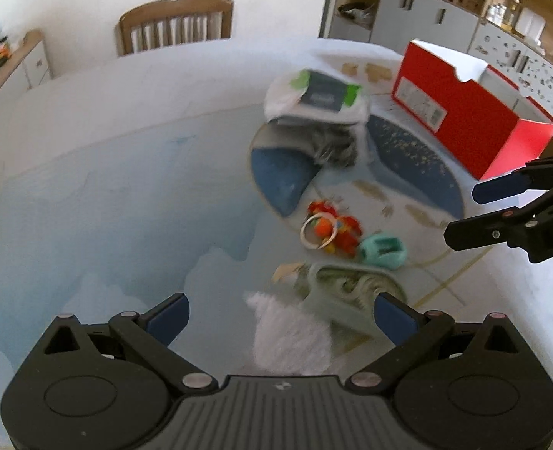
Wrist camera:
how far is it the white fluffy cloth at pixel 288,335 to point 186,39
(Unit: inches) Number only.
47.9
Point 186,39 is it farther from camera than the white fluffy cloth at pixel 288,335? Yes or no?
Yes
How far into the scene is the white wipes packet at pixel 317,97, counting from the camera in inches? Number only.
11.3
What's the 3D distance the teal case at pixel 382,250 to the white wipes packet at pixel 317,97 in inches? Number only.
7.1
Checking: how far is the teal case at pixel 382,250 from my camera right now in inches? Number only.
8.1
Which is closest to the camera between the open red box at pixel 469,112 and point 90,72?
open red box at pixel 469,112
In this picture, how far from the camera is point 161,69 in inches? Number only.
15.9
